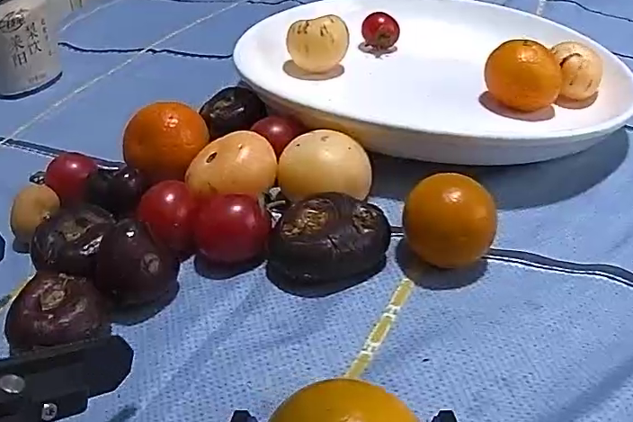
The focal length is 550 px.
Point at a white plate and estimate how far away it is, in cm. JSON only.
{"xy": [410, 102], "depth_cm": 32.2}
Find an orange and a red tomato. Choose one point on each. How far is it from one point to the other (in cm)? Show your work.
Orange: pixel (450, 215), depth ≈ 20.5 cm
Red tomato: pixel (230, 228), depth ≈ 21.3 cm
Gap in the image plane ≈ 8.4 cm
Depth gap = 21.3 − 20.5 = 0.8 cm
Straight-line distance = √(gap in the image plane² + depth gap²) = √(8.4² + 0.8²) = 8.4 cm
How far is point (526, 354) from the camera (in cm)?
18.7
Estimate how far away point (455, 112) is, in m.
0.312
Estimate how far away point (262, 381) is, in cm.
18.2
